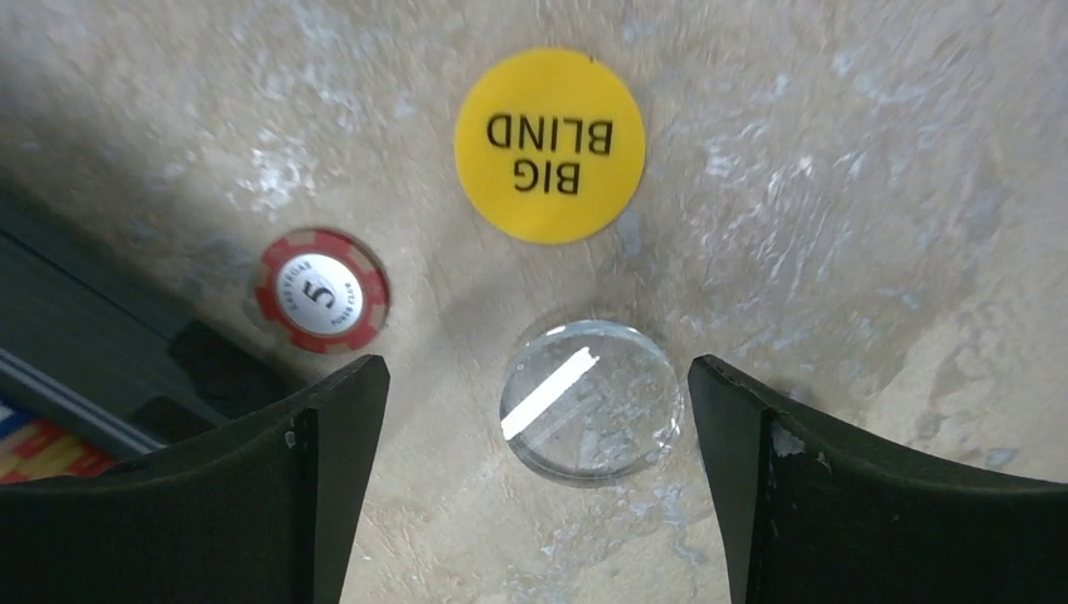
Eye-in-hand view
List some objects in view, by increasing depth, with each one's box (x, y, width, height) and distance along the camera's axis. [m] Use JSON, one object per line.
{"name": "black plastic case", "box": [0, 176, 300, 282], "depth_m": 0.131}
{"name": "yellow round button", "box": [455, 48, 190, 196], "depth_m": 0.143}
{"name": "red poker chip", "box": [256, 229, 133, 125], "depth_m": 0.165}
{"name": "clear plastic disc", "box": [501, 320, 182, 166], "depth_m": 0.175}

